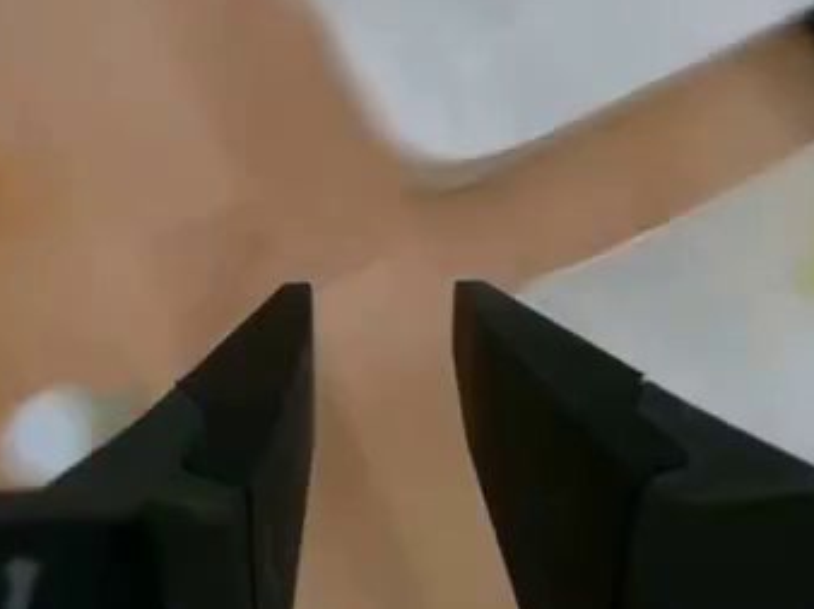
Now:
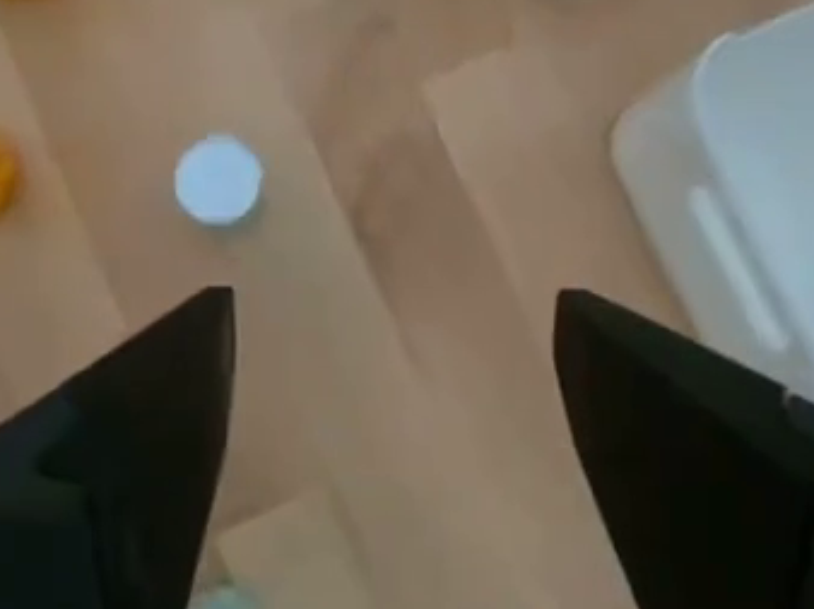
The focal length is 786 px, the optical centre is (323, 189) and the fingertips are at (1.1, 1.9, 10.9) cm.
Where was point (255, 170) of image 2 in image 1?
[85, 422]
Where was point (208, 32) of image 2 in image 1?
[96, 256]
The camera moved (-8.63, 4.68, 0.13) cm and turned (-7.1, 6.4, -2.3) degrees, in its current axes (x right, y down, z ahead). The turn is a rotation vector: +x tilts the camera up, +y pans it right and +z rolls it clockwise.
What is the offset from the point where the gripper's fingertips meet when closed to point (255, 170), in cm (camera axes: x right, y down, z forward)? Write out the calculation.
Match in image 1: (85, 422)
Lens distortion: small
Corrected for the turn = (85, 422) rotated by (7.1, -6.4, 2.3) degrees = (-14, 315)
Shift in x = -14 - 255 = -269 px
Pixels from centre = -14 - 323 = -337 px
Depth = (focal length × move right - pixels from centre × move ahead) / shift = (786 × (-8.63) - (-337) × 0.13) / (-269) = (-6783.18 - (-43.81)) / (-269) = -6739.37 / (-269) = 25.1 cm
Right of the camera = (x - centre x) × depth / focal length = (255 - 323) × 25.1 / 786 = -2.2 cm
Down from the camera = (y - centre y) × depth / focal length = (170 - 189) × 25.1 / 786 = -0.6 cm
From the fingertips = (right, down, depth) - fingertips = (-2.2, -0.6, 25.1) - (1.1, 1.9, 10.9) = (-3.3, -2.5, 14.2) cm
Between the fingers? no
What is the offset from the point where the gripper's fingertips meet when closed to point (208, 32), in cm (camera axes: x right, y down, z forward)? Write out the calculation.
Match in image 1: (96, 256)
Lens distortion: small
Corrected for the turn = (96, 256) rotated by (7.1, -6.4, 2.3) degrees = (-3, 148)
Shift in x = -3 - 208 = -211 px
Pixels from centre = -3 - 323 = -326 px
Depth = (focal length × move right - pixels from centre × move ahead) / shift = (786 × (-8.63) - (-326) × 0.13) / (-211) = (-6783.18 - (-42.38)) / (-211) = -6740.8 / (-211) = 31.9 cm
Right of the camera = (x - centre x) × depth / focal length = (208 - 323) × 31.9 / 786 = -4.7 cm
Down from the camera = (y - centre y) × depth / focal length = (32 - 189) × 31.9 / 786 = -6.4 cm
From the fingertips = (right, down, depth) - fingertips = (-4.7, -6.4, 31.9) - (1.1, 1.9, 10.9) = (-5.8, -8.3, 21.0) cm
Between the fingers? no
